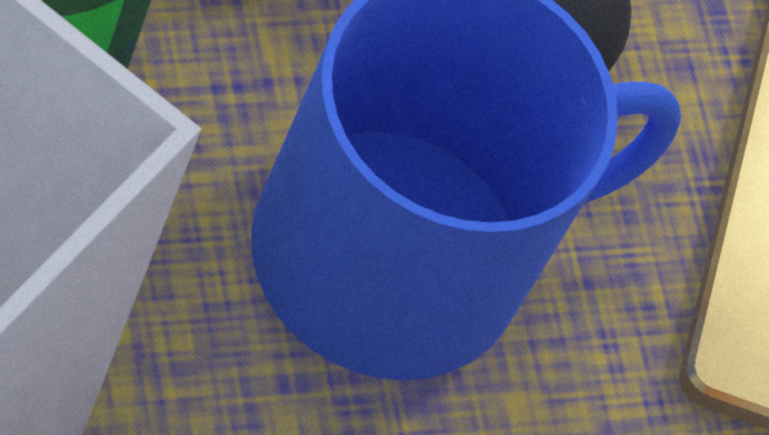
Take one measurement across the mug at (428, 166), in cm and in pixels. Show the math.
Physical span ≈ 13.4 cm
Opposite edges: (286, 325), (566, 12)
Span in the image = √((566 − 286)² + (325 − 12)²) = 420 px
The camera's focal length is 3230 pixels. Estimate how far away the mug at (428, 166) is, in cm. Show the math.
Depth = focal length × physical span ÷ span in the image = 3230 × 13.4 ÷ 420 = 103.1 cm
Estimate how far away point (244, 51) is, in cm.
105.6
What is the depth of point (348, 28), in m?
0.957
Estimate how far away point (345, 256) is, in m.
0.960
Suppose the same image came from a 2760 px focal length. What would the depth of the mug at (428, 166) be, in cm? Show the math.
Depth = focal length × physical span ÷ span in the image = 2760 × 13.4 ÷ 420 = 88.1 cm
